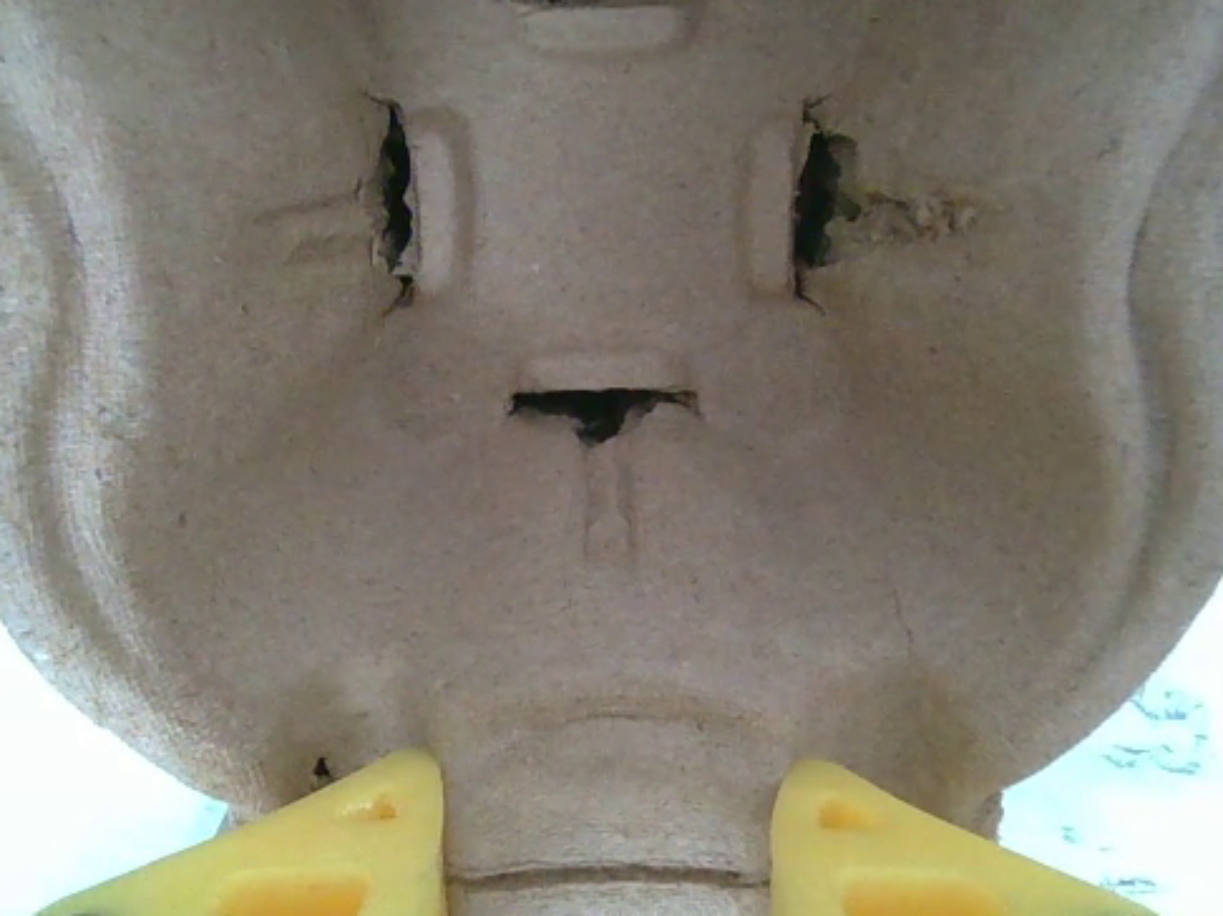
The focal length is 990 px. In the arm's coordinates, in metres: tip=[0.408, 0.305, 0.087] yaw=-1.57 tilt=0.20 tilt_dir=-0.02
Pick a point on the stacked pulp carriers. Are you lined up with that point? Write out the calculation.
Stacked pulp carriers: pixel (602, 200)
Where the gripper would land: (607, 818)
Gap right in the picture ~ 0.000 m
Gap up in the picture ~ 0.057 m
Picture right, in the arm's axes = (cos(yaw), sin(yaw)) = (cos(-1.57), sin(-1.57)) = (0.001, -1.000)
Picture up, in the arm's axes = (-sin(yaw), cos(yaw)) = (1.000, 0.001)
Move = gap right * picture right + gap up * picture up = 0.000 * (0.001, -1.000) + 0.057 * (1.000, 0.001) = (0.057, 0.000) m
New position = tip + move = (0.408, 0.305) + (0.057, 0.000) = (0.465, 0.305) m
Distance to move = sqrt(0.057**2 + 0.000**2) = 0.057 m
Lined up (within 0.02 m)? 0.057 >= 0.02, so no
